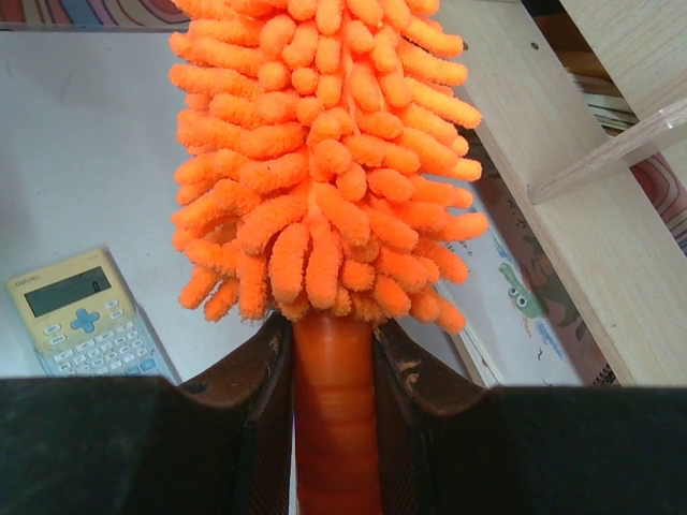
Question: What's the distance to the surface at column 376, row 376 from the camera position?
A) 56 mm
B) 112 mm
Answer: B)

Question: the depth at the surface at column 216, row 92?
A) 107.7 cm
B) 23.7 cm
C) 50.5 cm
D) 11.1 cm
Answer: D)

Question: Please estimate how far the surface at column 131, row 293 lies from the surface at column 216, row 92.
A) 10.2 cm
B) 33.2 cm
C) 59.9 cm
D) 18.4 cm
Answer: B)

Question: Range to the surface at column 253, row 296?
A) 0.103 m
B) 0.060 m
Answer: A)

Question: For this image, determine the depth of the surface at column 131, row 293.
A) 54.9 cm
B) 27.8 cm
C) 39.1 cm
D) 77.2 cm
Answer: C)

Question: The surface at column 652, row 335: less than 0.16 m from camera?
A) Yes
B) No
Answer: B)

